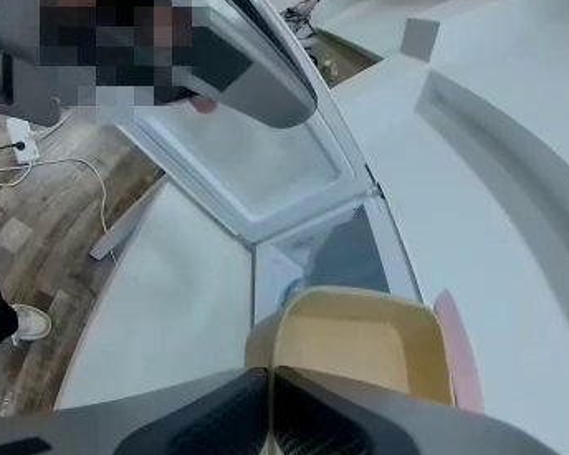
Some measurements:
Q: please estimate depth for the point at <222, 179>
(Unit: inches)
A: 14.5 inches.
Q: please estimate depth for the point at <363, 204>
(Unit: inches)
A: 14.5 inches.
Q: please estimate depth for the point at <45, 262>
(Unit: inches)
A: 26.2 inches.
Q: please estimate depth for the point at <386, 148>
(Unit: inches)
A: 44.0 inches.
Q: please estimate depth for the point at <363, 27>
(Unit: inches)
A: 96.8 inches.
